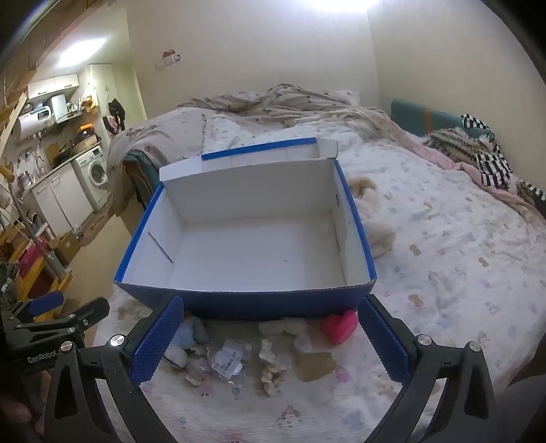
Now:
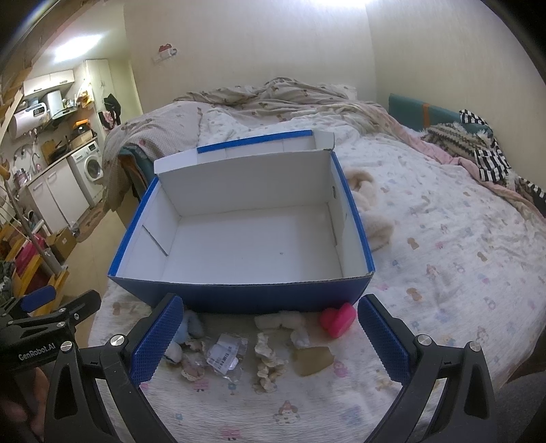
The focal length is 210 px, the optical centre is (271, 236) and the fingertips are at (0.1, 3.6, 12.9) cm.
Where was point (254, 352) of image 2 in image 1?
[258, 358]
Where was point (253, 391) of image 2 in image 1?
[256, 395]
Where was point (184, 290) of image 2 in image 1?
[189, 297]
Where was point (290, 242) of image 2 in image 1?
[294, 249]
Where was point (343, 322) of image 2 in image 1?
[346, 328]
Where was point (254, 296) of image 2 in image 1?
[259, 303]
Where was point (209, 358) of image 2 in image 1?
[214, 363]
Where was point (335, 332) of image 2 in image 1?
[337, 338]
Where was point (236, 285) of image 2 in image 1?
[240, 292]
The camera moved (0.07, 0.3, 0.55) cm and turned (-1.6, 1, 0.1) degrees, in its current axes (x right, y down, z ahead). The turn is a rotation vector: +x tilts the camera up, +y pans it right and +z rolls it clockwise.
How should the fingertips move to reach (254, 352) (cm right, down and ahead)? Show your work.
Match in image 1: (258, 358)
Lens distortion: too large to triangulate
Depth by eye ~ 25.1 cm
Right of the camera ~ -2.3 cm
Down from the camera ~ 15.7 cm
Offset = (right, down, depth) - fingertips = (-2.3, 15.7, 25.1) - (0.1, 3.6, 12.9) = (-2.4, 12.1, 12.2) cm
If I closed now, would that point be between the fingertips? no
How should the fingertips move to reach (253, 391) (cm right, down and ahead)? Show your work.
Match in image 1: (256, 395)
Lens distortion: too large to triangulate
Depth by eye ~ 20.7 cm
Right of the camera ~ -2.2 cm
Down from the camera ~ 19.1 cm
Offset = (right, down, depth) - fingertips = (-2.2, 19.1, 20.7) - (0.1, 3.6, 12.9) = (-2.3, 15.5, 7.8) cm
If I closed now, would that point be between the fingertips? no
